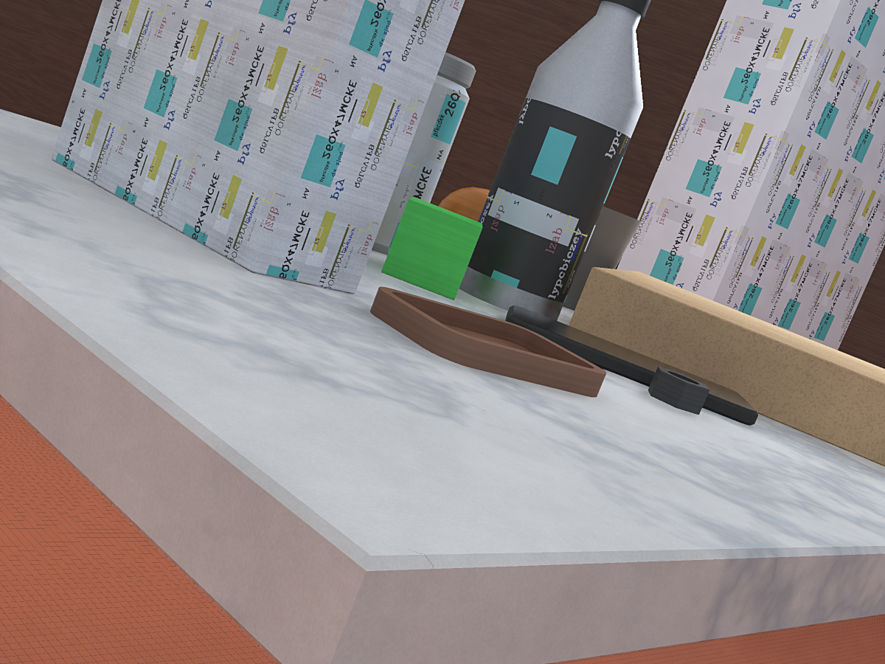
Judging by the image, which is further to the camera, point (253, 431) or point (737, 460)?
point (737, 460)

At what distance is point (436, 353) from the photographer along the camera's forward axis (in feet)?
1.432

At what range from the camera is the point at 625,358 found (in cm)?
59.2

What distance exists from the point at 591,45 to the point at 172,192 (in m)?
0.291

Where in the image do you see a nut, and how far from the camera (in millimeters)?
(678,390), 546 millimeters

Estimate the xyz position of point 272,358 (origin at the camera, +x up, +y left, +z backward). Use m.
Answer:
(-0.008, 0.050, -0.327)

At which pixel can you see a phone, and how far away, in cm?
(627, 361), 58.5 cm

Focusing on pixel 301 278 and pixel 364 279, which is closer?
pixel 301 278

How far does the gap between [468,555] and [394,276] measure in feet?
1.351

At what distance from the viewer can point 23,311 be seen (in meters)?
0.295

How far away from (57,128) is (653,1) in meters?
3.005

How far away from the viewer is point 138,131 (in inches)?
20.51

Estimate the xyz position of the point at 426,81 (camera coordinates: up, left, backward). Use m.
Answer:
(0.109, 0.007, -0.490)

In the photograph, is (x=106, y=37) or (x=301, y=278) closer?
(x=301, y=278)

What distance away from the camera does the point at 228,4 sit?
1.610 ft

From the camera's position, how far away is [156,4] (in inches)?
20.62

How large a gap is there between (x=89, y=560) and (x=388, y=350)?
137.5cm

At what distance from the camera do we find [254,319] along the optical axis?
1.218 ft

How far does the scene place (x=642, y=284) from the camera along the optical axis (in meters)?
0.699
